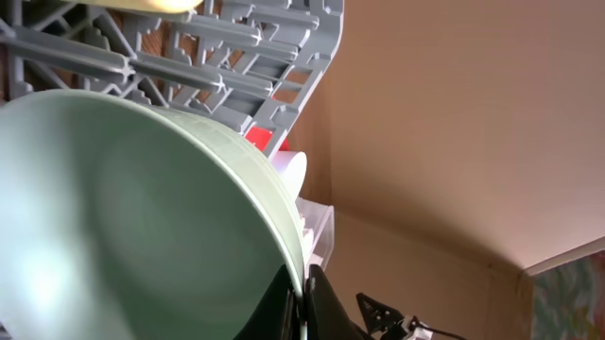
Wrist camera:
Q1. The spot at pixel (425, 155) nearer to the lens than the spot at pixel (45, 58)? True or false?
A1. false

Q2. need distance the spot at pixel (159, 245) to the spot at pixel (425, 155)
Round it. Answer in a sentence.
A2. The distance separating the spot at pixel (159, 245) and the spot at pixel (425, 155) is roughly 75 cm.

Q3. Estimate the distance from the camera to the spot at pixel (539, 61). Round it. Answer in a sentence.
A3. Measured from the camera, the spot at pixel (539, 61) is 48 cm away.

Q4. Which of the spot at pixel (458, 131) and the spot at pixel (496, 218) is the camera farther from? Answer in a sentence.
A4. In terms of distance to the camera, between the spot at pixel (458, 131) and the spot at pixel (496, 218) the larger belongs to the spot at pixel (496, 218).

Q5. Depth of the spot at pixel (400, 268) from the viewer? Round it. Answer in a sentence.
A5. The camera sees the spot at pixel (400, 268) at a depth of 115 cm.

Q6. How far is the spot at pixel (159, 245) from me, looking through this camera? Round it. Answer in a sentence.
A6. Looking through the camera, the spot at pixel (159, 245) is about 14 cm away.

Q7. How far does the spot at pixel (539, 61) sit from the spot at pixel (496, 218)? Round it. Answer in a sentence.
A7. The estimated distance from the spot at pixel (539, 61) to the spot at pixel (496, 218) is 53 cm.

